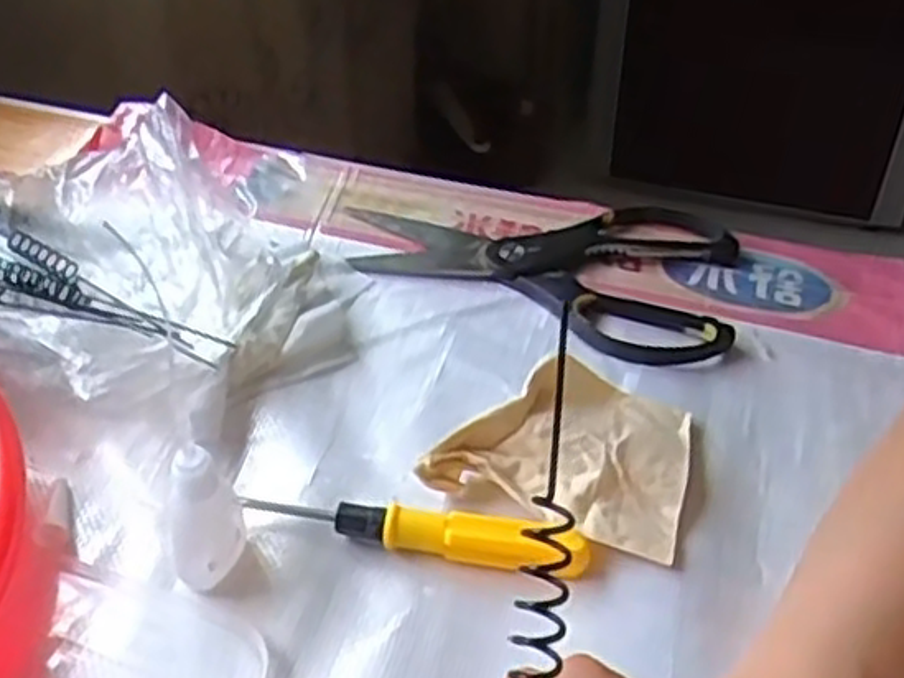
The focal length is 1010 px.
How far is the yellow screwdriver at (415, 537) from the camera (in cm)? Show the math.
Opposite edges: (242, 507), (593, 555)
True size across the view ≈ 14.3 cm
Apparent size = √((593 - 242)² + (555 - 507)²) = 354 px
Depth = focal length · true size / apparent size = 1010 · 14.3 / 354 = 40.8 cm
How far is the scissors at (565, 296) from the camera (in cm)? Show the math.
Opposite edges: (347, 260), (739, 260)
True size across the view ≈ 21.3 cm
Apparent size = 739 - 347 = 392 px
Depth = focal length · true size / apparent size = 1010 · 21.3 / 392 = 54.9 cm
